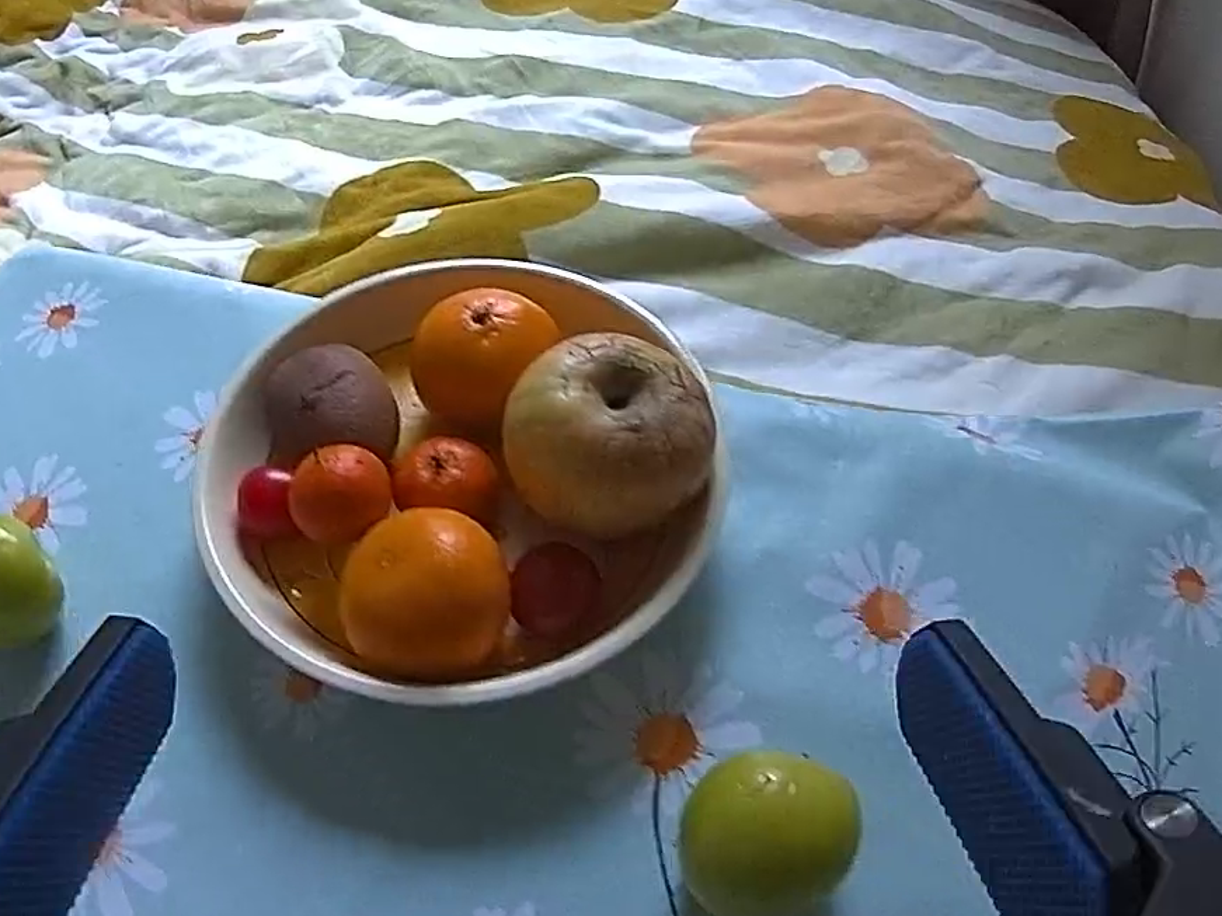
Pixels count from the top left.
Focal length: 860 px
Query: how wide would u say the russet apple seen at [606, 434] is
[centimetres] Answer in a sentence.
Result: Measured across, the russet apple seen at [606, 434] comes to 7.1 cm.
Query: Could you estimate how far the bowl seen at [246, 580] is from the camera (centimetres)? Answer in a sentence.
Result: Looking through the camera, the bowl seen at [246, 580] is about 28.9 cm away.
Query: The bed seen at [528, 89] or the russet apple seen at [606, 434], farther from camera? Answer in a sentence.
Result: Given the bed seen at [528, 89] and the russet apple seen at [606, 434], the farther one from the lens is the bed.
